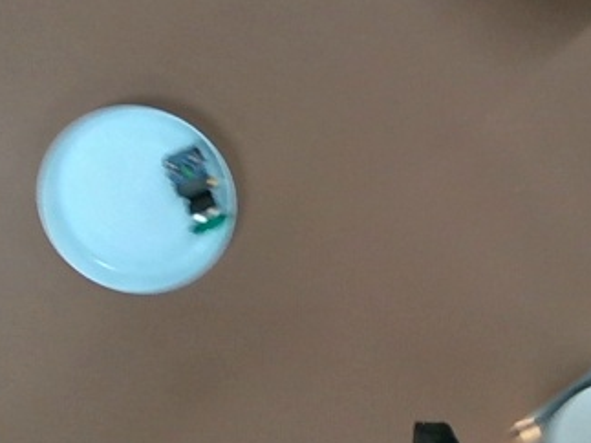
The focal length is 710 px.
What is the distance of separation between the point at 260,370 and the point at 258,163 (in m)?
0.222

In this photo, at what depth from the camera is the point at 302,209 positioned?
693 millimetres

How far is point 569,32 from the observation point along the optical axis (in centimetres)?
65.1

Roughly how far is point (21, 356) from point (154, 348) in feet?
0.459

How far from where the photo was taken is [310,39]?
0.640 meters

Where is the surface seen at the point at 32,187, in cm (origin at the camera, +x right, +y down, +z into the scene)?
(-25.5, -3.3, 67.2)

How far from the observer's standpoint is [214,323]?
72.8cm

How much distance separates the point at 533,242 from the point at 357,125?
213mm

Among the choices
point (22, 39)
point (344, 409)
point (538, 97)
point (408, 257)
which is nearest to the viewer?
point (22, 39)

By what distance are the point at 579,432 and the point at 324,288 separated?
0.990 ft

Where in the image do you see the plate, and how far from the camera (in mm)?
(94, 205), 679 mm

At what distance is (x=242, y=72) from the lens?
646 millimetres

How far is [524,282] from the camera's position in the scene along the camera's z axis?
0.731 metres

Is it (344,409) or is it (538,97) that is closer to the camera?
(538,97)

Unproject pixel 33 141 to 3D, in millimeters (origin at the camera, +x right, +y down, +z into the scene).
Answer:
(-249, -76, 657)

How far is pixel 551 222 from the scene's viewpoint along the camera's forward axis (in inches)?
28.01

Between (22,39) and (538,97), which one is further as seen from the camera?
(538,97)

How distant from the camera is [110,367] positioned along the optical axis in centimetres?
73.9
